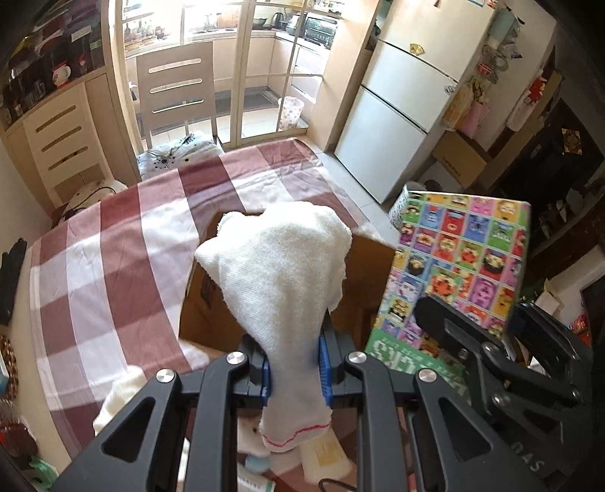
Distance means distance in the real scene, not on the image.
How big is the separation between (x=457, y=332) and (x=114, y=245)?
503 mm

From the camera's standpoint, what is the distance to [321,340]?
92mm

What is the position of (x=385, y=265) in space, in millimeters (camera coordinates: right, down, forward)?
(115, 15, 288)

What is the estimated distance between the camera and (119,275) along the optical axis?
1.072 ft

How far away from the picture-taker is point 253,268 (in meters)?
0.093

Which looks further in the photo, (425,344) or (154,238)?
(154,238)

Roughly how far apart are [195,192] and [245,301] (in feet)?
1.395

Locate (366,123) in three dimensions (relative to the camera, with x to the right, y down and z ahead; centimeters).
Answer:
(47.0, -86.7, 132.9)

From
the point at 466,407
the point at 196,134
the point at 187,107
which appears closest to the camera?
the point at 466,407

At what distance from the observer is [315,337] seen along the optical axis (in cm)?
9.5

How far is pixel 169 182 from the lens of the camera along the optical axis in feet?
1.446

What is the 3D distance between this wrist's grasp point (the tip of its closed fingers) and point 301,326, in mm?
39

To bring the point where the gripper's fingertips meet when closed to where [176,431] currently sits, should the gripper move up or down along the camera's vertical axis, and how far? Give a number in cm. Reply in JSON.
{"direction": "down", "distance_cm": 2.2}

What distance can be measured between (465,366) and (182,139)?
1.238m

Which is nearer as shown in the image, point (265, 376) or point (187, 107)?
point (265, 376)

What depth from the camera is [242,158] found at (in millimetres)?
514

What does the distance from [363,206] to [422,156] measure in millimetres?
549

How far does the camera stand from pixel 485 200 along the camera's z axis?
8.7 cm

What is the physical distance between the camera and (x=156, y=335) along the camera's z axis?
0.301 m

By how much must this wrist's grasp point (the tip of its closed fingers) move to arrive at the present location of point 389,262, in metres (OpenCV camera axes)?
(0.119, -0.024, 0.151)

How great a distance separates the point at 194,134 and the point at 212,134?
0.096 meters

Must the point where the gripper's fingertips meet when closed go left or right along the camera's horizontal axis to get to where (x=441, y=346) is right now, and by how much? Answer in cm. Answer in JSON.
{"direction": "right", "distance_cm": 6.7}

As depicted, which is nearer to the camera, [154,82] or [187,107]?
[154,82]

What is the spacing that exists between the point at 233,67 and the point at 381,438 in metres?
1.598

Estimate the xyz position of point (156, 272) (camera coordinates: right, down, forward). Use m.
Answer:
(-0.240, 0.032, 0.348)

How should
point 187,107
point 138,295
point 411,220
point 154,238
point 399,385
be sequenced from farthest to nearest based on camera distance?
point 187,107 > point 154,238 > point 138,295 > point 411,220 > point 399,385

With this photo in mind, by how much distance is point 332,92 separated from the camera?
1.366 m
